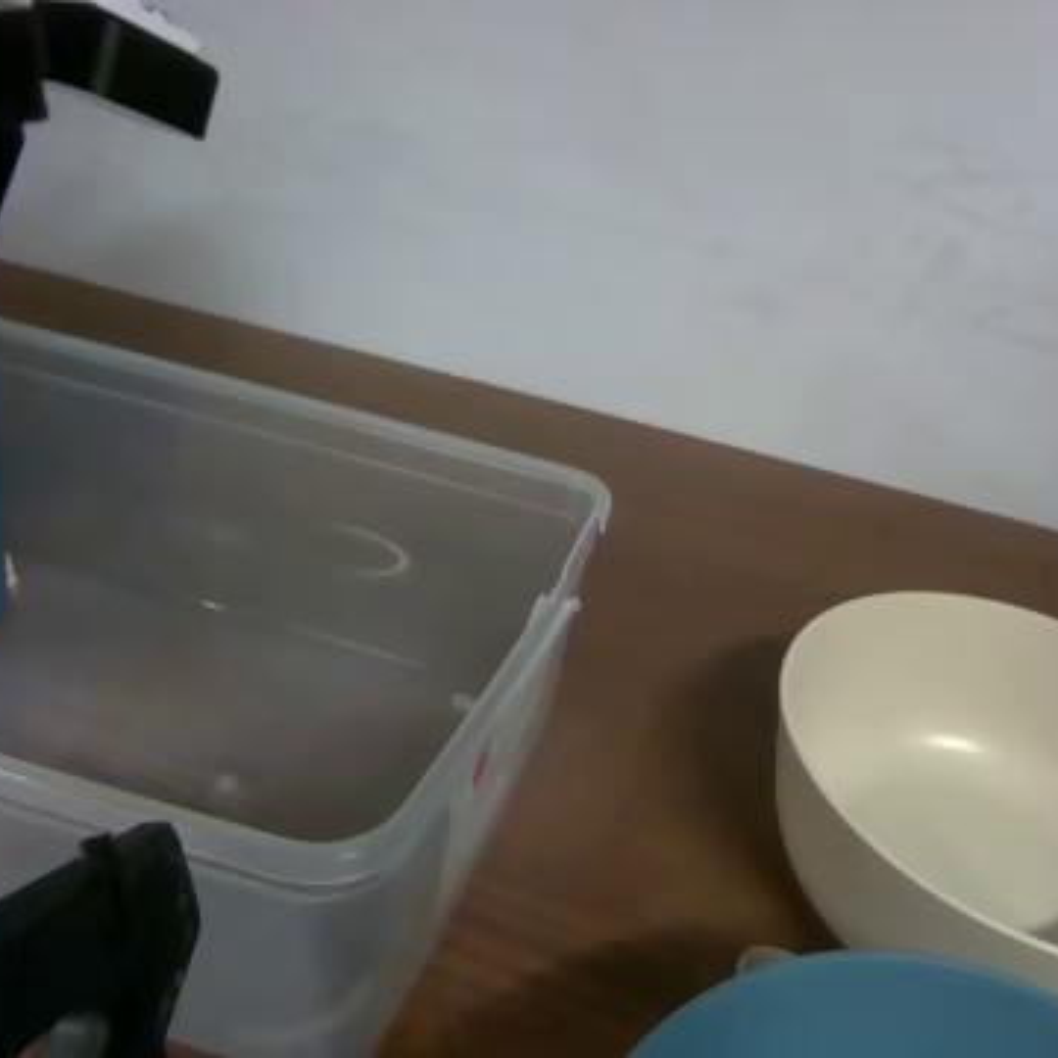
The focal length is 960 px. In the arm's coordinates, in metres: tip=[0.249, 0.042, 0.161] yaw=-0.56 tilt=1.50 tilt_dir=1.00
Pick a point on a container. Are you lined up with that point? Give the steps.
Container: at (371, 856)
Going straight down, the gripper lands: below the picture
Error right in the picture ≈ -0.042 m
Error up in the picture ≈ 0.063 m
Picture right, in the arm's axes = (cos(yaw), sin(yaw)) = (cos(-0.56), sin(-0.56)) = (0.847, -0.531)
Picture up, in the arm's axes = (-sin(yaw), cos(yaw)) = (0.531, 0.847)
Move = error right * picture right + error up * picture up = -0.042 * (0.847, -0.531) + 0.063 * (0.531, 0.847) = (-0.002, 0.076) m
Goal = tip + move = (0.249, 0.042) + (-0.002, 0.076) = (0.247, 0.118) m
Distance to move = sqrt((-0.002)^2 + 0.076^2) = 0.076 m
Lined up (within 0.02 m)? 0.076 >= 0.02, so no
